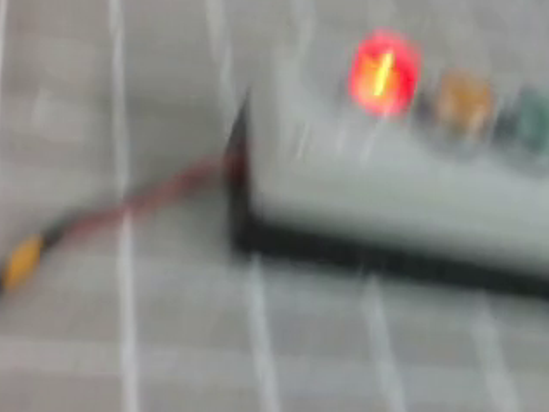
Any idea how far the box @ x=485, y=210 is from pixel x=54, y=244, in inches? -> approx. 6 inches
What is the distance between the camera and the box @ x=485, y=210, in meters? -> approx. 0.37 meters
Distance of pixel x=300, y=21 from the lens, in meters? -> approx. 0.53 meters
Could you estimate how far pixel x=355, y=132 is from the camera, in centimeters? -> approx. 37 centimeters
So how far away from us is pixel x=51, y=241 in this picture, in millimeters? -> approx. 364 millimeters
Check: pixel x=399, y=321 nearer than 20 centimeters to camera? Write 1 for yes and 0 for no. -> 0
